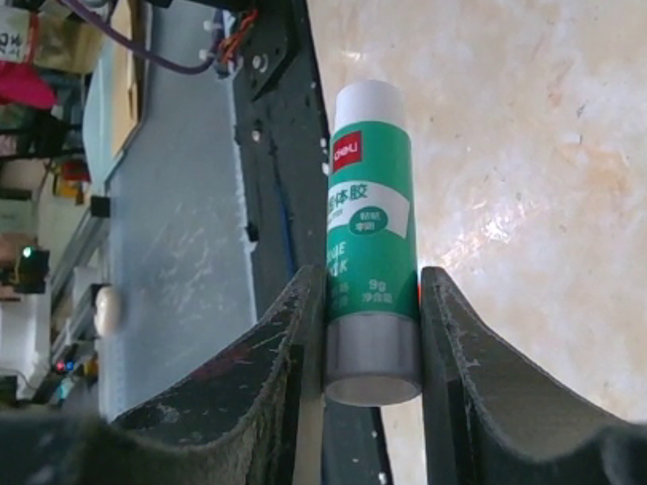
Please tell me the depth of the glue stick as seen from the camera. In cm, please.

12.5 cm.

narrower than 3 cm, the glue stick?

Yes.

